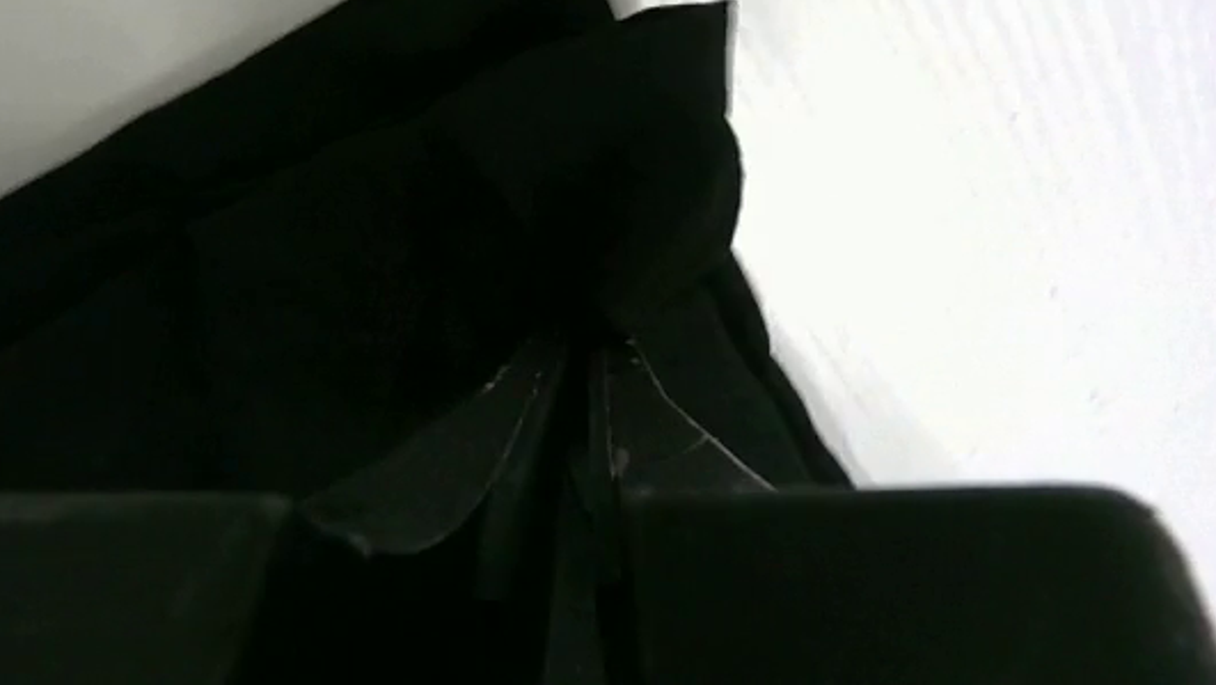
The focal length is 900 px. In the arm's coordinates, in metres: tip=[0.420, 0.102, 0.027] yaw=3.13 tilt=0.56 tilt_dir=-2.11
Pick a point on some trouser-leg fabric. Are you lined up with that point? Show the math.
Trouser-leg fabric: pixel (646, 177)
Where the gripper would land: (571, 302)
Offset right in the picture: about 0.011 m
Offset up in the picture: about 0.027 m
Picture right, in the arm's axes = (cos(yaw), sin(yaw)) = (cos(3.13), sin(3.13)) = (-1.000, 0.012)
Picture up, in the arm's axes = (-sin(yaw), cos(yaw)) = (-0.012, -1.000)
Move = offset right * picture right + offset up * picture up = 0.011 * (-1.000, 0.012) + 0.027 * (-0.012, -1.000) = (-0.011, -0.027) m
New position = tip + move = (0.420, 0.102) + (-0.011, -0.027) = (0.409, 0.075) m
Distance to move = sqrt((-0.011)^2 + (-0.027)^2) = 0.029 m
Lined up (within 0.02 m)? 0.029 >= 0.02, so no
